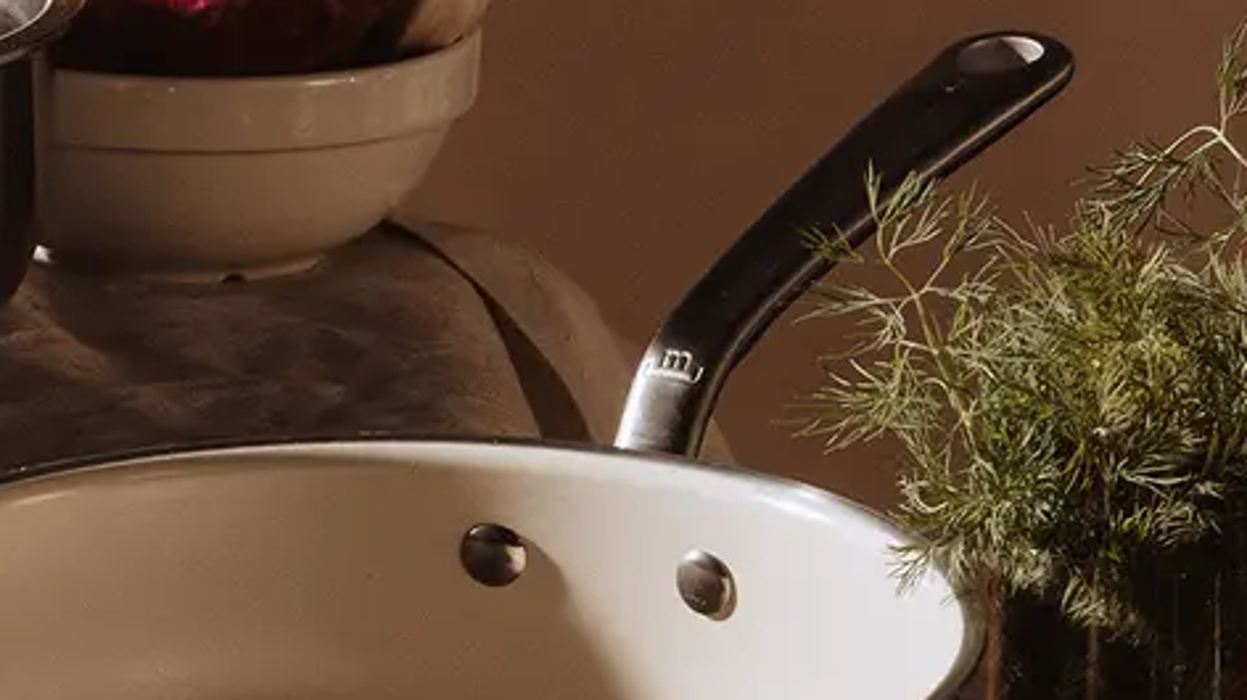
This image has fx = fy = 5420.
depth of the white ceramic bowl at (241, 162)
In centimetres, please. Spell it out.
One hundred forty-two centimetres
